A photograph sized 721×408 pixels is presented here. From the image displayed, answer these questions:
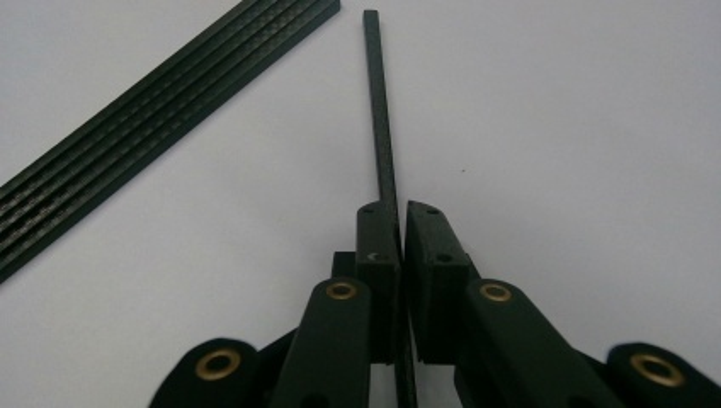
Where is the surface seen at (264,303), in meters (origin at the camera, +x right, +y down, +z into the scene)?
(-0.028, 0.030, 0.110)

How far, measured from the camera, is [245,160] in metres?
0.130

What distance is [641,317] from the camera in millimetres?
108

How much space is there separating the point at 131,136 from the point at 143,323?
0.213 ft

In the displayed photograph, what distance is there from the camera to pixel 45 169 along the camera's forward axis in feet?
0.406

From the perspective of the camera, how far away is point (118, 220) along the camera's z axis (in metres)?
0.121

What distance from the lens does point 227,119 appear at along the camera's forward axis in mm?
137

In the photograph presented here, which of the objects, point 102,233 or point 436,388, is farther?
point 102,233

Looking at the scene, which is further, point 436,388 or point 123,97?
point 123,97

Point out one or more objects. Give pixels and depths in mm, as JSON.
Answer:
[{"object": "thin black rod", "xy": [381, 109], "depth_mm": 137}]

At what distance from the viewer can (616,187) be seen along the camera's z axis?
12.5 centimetres

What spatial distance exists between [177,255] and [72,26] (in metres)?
0.120

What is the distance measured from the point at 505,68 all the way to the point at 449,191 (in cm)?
6.1

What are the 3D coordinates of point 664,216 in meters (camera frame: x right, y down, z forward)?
(0.100, 0.004, 0.121)

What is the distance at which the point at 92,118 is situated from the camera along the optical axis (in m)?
0.132

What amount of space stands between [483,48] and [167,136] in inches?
4.99

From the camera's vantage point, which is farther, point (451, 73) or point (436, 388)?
point (451, 73)

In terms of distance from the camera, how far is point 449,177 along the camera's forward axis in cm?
12.7
